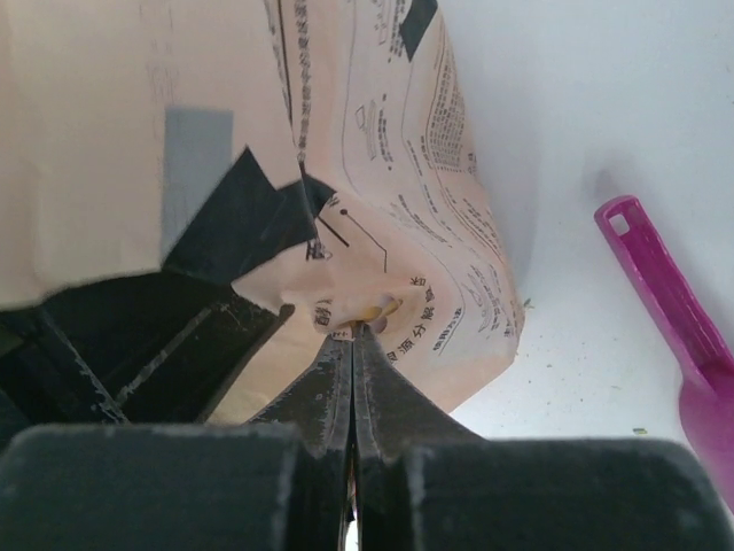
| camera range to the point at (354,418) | 83 mm |
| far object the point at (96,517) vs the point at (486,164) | the point at (486,164) |
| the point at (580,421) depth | 300 mm |
